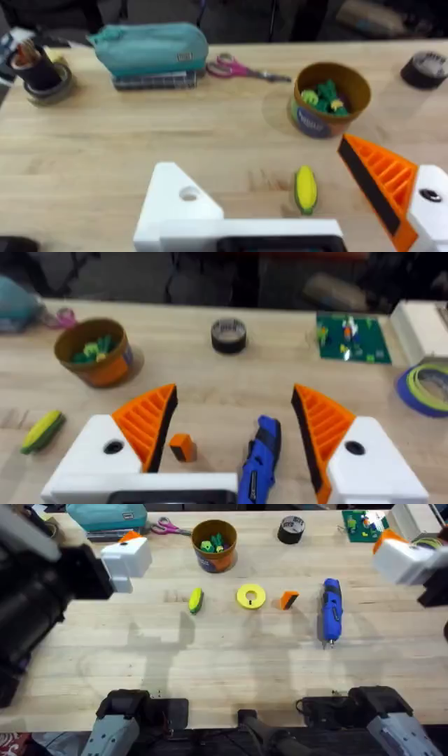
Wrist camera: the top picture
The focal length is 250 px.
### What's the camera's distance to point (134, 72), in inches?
In this image, the depth of point (134, 72) is roughly 23in.

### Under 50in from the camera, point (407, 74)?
yes

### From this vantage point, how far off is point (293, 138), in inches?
Measured from the camera, point (293, 138) is 21in away.

